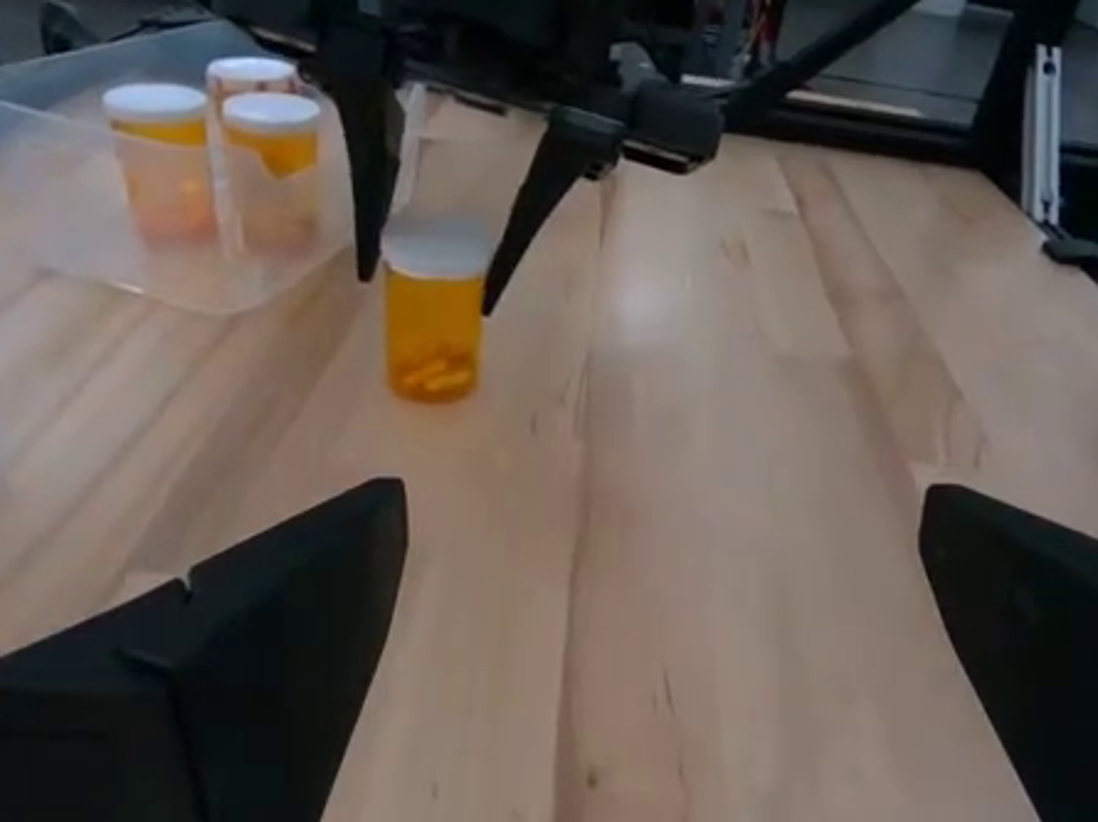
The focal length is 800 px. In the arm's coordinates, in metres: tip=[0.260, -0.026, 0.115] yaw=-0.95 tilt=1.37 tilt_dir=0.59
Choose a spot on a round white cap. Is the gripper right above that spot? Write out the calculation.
Round white cap: pixel (437, 248)
Spot straight below the gripper: below the picture
Gap right in the picture ≈ -0.068 m
Gap up in the picture ≈ 0.205 m
Picture right, in the arm's axes = (cos(yaw), sin(yaw)) = (cos(-0.95), sin(-0.95)) = (0.582, -0.813)
Picture up, in the arm's axes = (-sin(yaw), cos(yaw)) = (0.813, 0.582)
Move = gap right × picture right + gap up × picture up = -0.068 × (0.582, -0.813) + 0.205 × (0.813, 0.582) = (0.127, 0.175) m
Goal = tip + move = (0.260, -0.026) + (0.127, 0.175) = (0.387, 0.149) m
Length of the move = √(0.127² + 0.175²) = 0.216 m
Lined up (within 0.02 m)? 0.216 ≥ 0.02, so no
